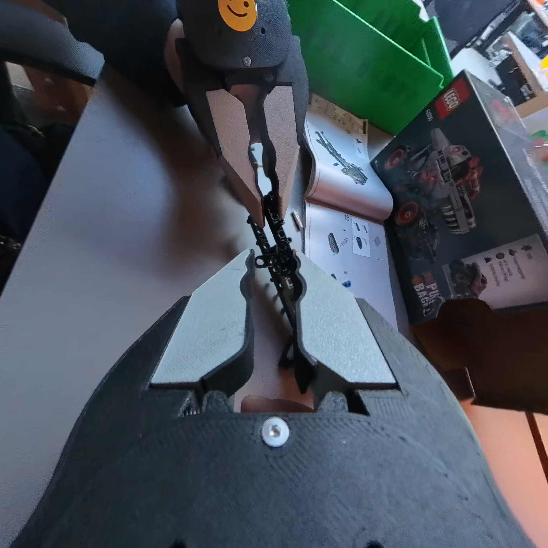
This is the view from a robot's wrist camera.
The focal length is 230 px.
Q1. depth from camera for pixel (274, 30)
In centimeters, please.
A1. 16.1

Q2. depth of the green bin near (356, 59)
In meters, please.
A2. 0.326

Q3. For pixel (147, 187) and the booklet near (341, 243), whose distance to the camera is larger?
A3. booklet near (341, 243)

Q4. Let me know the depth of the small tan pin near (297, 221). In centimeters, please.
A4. 27.2

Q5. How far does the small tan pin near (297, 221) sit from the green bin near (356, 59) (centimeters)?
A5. 26.2

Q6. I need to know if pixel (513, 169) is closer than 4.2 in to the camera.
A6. No

